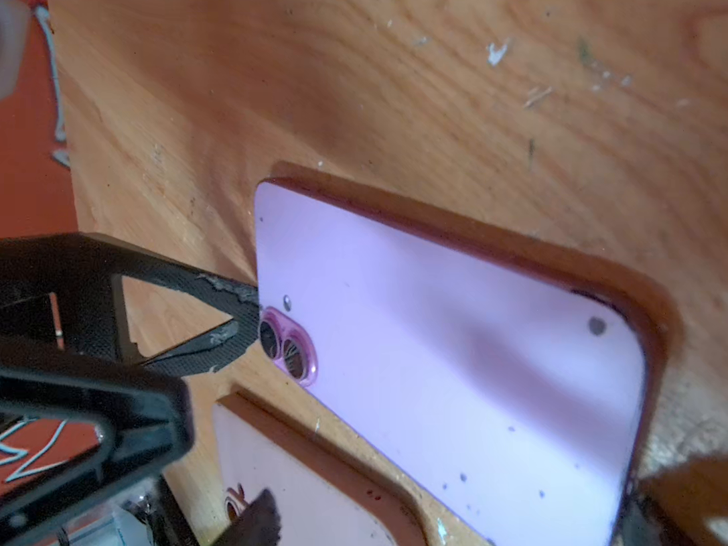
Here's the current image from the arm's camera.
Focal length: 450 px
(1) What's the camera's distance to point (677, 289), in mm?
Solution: 73mm.
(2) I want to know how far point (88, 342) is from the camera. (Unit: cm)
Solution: 20.6cm.
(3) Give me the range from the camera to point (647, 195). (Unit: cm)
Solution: 7.4cm.
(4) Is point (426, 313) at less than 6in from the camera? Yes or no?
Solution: Yes.
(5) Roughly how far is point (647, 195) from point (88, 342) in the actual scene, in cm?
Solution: 21.0cm.
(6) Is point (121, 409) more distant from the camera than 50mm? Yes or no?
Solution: Yes.
